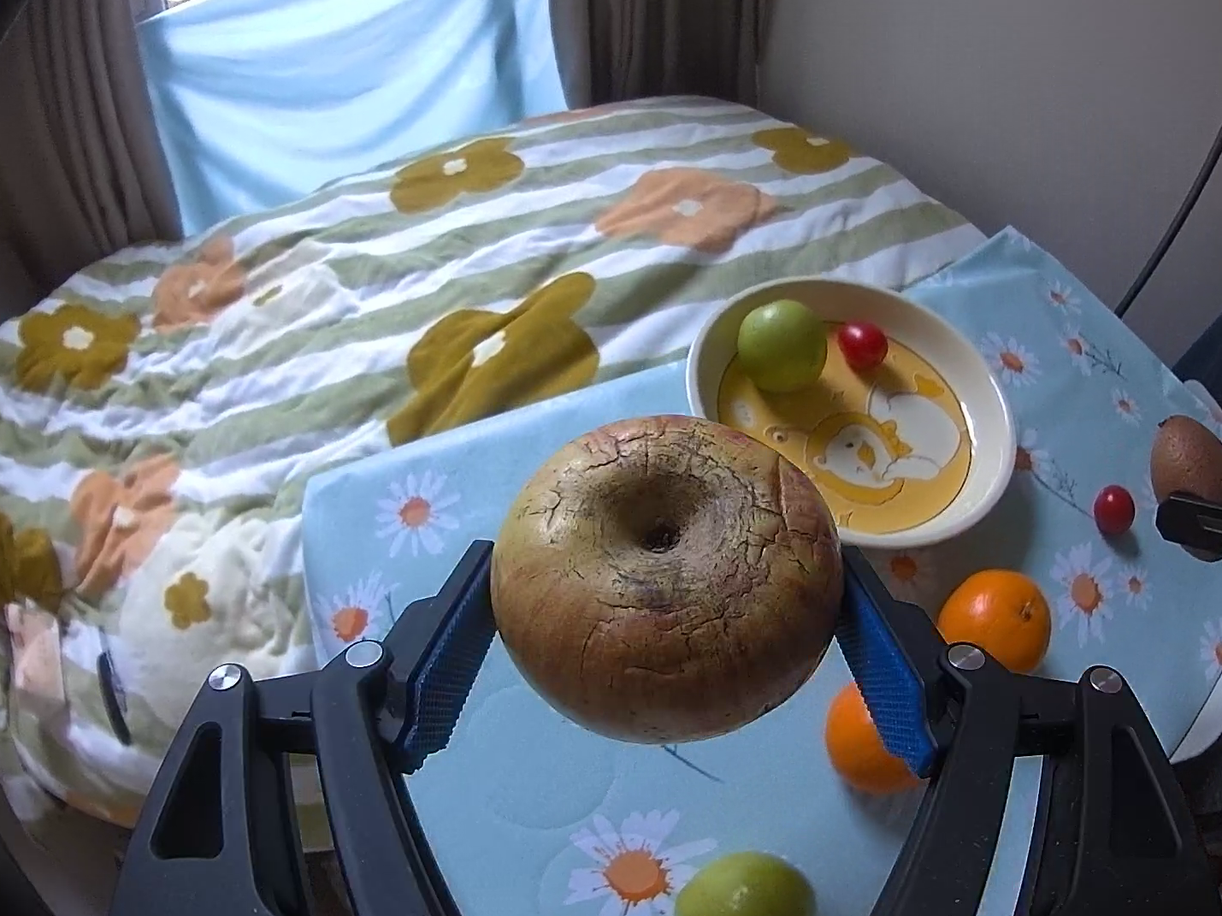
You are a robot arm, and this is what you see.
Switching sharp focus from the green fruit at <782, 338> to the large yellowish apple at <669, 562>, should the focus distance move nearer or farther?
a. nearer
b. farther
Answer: a
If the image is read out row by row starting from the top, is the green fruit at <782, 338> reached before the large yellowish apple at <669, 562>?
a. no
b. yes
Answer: b
